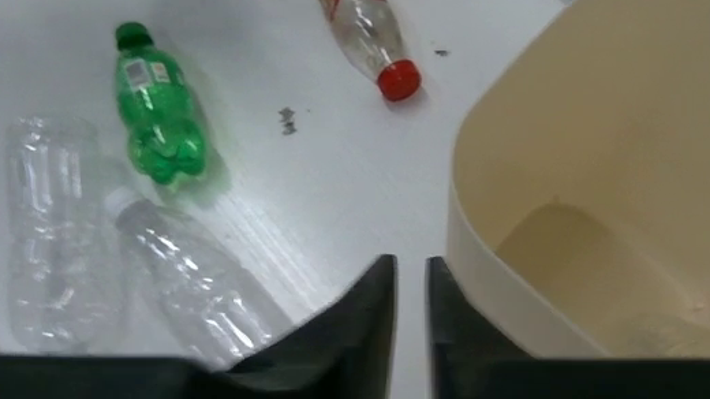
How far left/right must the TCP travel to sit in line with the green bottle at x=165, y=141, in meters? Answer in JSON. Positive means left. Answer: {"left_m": 0.212}
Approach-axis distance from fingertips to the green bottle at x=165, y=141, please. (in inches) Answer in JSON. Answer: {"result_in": 9.2}
